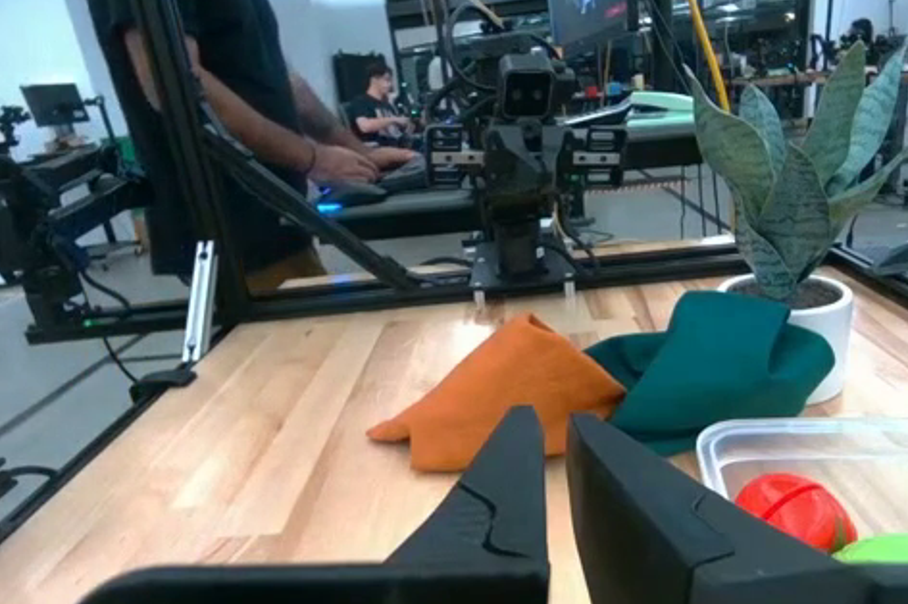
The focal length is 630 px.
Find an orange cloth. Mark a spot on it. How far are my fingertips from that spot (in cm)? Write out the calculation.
Where the fingertips would meet: at (547, 439), depth ≈ 10.9 cm
Orange cloth: at (524, 370), depth ≈ 41.2 cm
Ahead = object depth - fingertip depth = 41.2 - 10.9 = 30.3 cm
Right of the fingertips ≈ 1.4 cm
Down from the fingertips ≈ 0.6 cm
Distance = sqrt(ahead^2 + right^2 + down^2) = sqrt(30.3^2 + 1.4^2 + 0.6^2) = 30.3 cm
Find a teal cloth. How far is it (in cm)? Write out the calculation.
Location: (733, 364)
Opposite edges: (628, 391), (811, 331)
Size in the image = sqrt((811 - 628)^2 + (391 - 331)^2) = 193 px
Actual size ≈ 12.2 cm
Distance = focal length * actual size / size in the image = 630 * 12.2 / 193 = 39.8 cm
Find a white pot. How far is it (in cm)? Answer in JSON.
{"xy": [828, 318], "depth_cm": 43.6}
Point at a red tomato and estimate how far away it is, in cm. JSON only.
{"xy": [785, 499], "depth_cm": 28.6}
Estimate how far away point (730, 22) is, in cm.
418.4
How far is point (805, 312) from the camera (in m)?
0.433
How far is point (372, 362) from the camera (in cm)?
63.1
